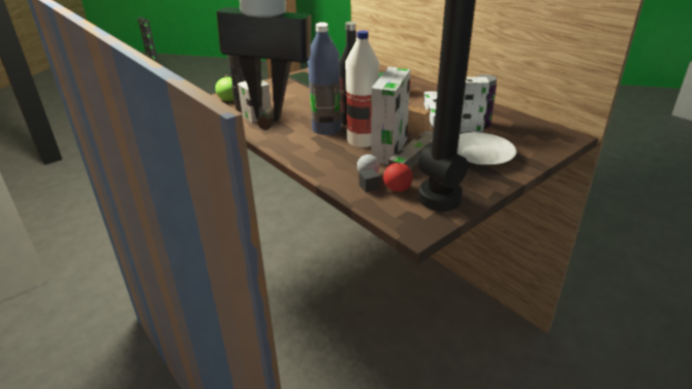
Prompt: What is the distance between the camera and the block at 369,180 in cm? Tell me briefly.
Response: 114 cm from the camera.

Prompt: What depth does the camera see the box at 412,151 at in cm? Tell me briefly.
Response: Roughly 125 cm.

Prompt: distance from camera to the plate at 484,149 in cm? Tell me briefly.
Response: Approximately 132 cm.

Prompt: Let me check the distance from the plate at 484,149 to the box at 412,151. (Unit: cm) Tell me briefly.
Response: Roughly 22 cm.

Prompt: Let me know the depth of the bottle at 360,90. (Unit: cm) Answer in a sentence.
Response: The camera is 126 cm from the bottle at 360,90.

